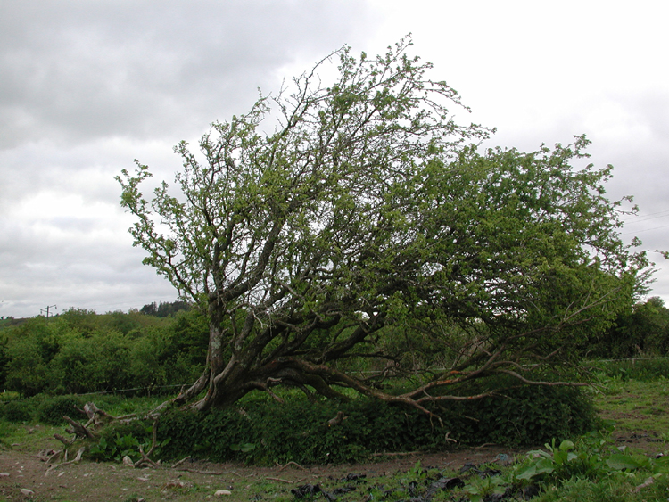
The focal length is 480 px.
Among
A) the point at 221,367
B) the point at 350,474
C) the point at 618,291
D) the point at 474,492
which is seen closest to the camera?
the point at 474,492

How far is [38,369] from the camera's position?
21328 mm

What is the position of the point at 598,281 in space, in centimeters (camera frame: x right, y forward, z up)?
(458, 835, -53)

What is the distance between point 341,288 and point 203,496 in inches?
161

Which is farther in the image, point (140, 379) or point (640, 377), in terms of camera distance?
point (140, 379)

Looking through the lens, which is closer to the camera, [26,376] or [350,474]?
[350,474]

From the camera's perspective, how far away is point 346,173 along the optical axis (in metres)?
9.95

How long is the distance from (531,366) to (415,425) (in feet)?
7.97

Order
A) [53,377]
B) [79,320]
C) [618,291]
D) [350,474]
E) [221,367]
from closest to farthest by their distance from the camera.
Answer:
[350,474], [618,291], [221,367], [53,377], [79,320]

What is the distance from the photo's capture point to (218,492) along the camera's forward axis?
697 centimetres

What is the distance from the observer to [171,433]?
10.1m

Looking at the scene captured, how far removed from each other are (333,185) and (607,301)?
17.4 ft

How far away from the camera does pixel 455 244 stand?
9.16 m

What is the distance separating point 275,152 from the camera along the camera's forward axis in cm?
1081

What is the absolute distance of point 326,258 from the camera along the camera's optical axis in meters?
9.70

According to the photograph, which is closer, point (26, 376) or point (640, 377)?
point (640, 377)

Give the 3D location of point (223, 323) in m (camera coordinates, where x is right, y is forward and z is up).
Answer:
(-2.72, 11.77, -1.77)

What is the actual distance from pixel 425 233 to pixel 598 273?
3.13 metres

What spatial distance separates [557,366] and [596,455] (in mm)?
5489

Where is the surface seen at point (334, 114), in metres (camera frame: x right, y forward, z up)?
(0.01, 10.98, 3.12)

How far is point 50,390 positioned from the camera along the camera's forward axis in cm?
2091

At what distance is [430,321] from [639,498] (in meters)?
5.94

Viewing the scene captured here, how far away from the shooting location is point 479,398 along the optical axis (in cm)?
865
